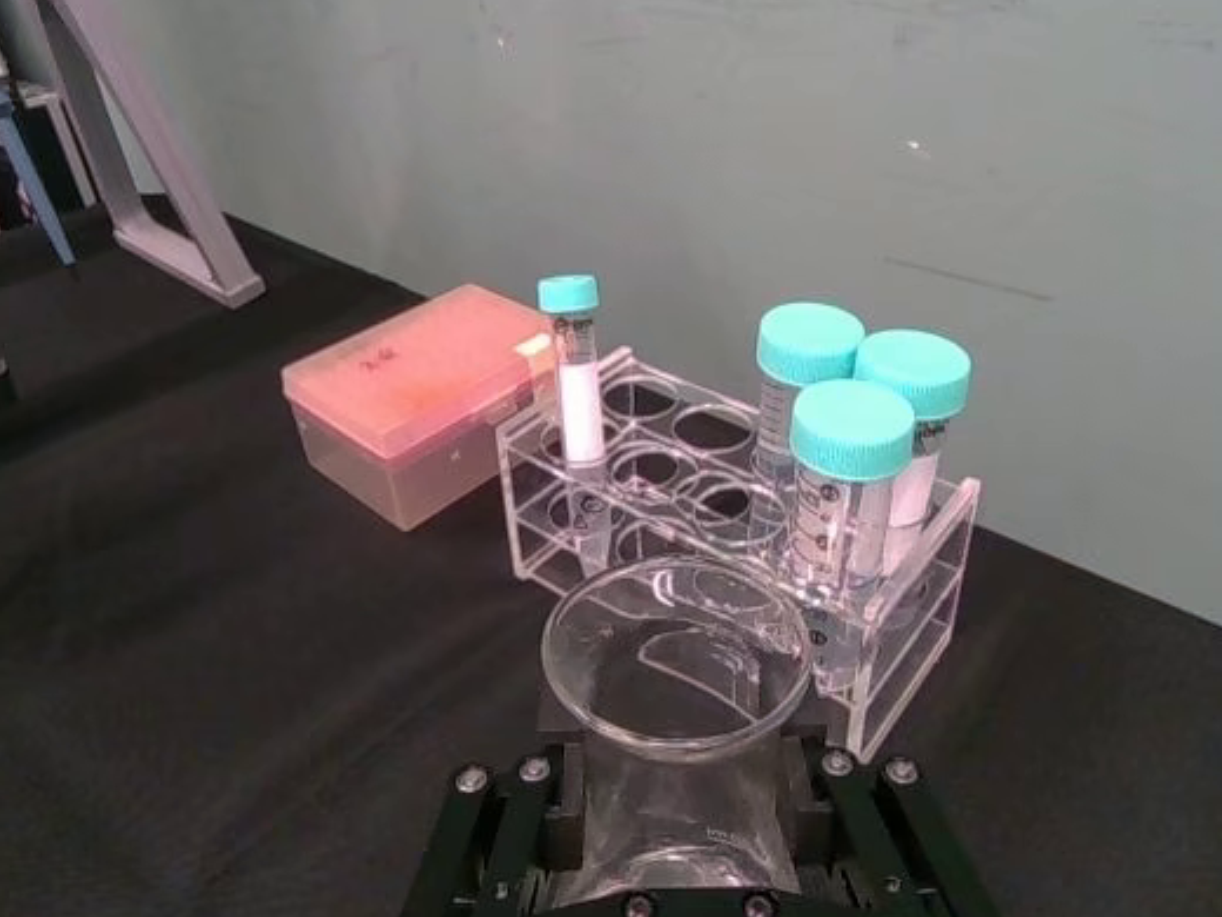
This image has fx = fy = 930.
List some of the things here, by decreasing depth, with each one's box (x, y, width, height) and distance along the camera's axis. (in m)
pink plastic box: [282, 285, 270, 244], 0.392 m
clear acrylic tube rack: [496, 348, 484, 411], 0.352 m
tube with teal cap: [538, 275, 73, 301], 0.331 m
tube with teal cap: [754, 301, 111, 183], 0.292 m
tube with teal cap: [855, 329, 118, 198], 0.272 m
tube with teal cap: [778, 379, 136, 317], 0.250 m

